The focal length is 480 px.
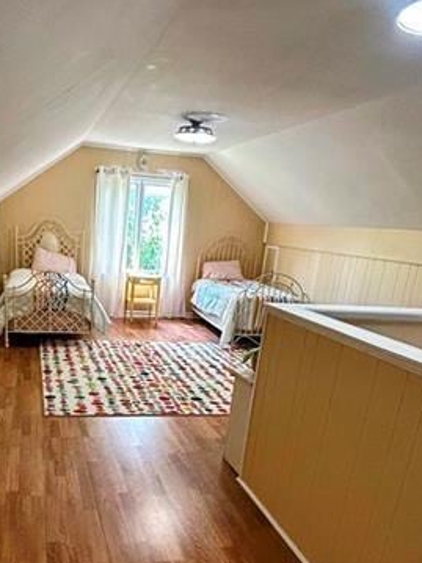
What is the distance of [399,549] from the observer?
1.46 meters

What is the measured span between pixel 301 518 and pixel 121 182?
5137 mm

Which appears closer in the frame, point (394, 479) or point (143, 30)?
point (394, 479)

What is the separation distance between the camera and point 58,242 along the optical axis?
619 centimetres

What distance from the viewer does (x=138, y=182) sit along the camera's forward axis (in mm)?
6502

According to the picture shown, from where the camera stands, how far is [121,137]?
5.54 m

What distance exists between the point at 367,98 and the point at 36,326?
329 centimetres

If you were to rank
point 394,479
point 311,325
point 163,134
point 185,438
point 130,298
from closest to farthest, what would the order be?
point 394,479 < point 311,325 < point 185,438 < point 163,134 < point 130,298

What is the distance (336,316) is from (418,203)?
2303 mm

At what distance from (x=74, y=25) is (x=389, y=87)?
2.25 m

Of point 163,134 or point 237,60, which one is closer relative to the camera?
point 237,60

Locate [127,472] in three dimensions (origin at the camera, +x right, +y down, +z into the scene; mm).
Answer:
(-453, 1048, 2449)

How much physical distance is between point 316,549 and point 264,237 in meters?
5.58

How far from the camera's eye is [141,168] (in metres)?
6.45

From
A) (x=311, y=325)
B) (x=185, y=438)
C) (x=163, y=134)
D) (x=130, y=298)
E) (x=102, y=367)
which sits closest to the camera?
(x=311, y=325)

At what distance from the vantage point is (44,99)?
2.26 metres

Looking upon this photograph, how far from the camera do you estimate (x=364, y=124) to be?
3892mm

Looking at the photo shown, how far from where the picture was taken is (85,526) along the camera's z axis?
6.31 ft

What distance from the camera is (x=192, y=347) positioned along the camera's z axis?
17.3 ft

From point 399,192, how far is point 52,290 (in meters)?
3.09

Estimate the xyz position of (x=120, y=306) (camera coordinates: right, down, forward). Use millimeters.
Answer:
(-1252, 374, 6484)

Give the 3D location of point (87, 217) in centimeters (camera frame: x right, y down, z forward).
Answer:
(-161, -76, 629)
